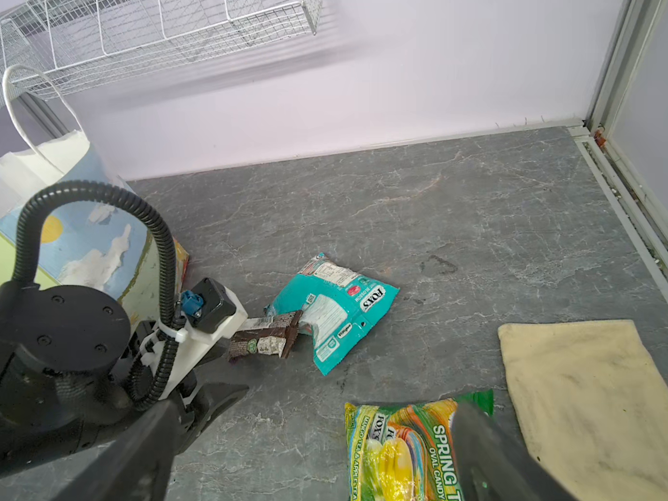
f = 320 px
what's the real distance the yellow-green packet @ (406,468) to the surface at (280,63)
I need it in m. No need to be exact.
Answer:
0.64
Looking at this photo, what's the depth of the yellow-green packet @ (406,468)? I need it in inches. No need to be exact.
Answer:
12
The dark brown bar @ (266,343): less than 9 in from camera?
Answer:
No
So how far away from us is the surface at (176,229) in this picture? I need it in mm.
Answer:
670
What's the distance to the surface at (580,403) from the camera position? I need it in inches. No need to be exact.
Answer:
13
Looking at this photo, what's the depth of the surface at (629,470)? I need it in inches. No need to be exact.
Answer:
12
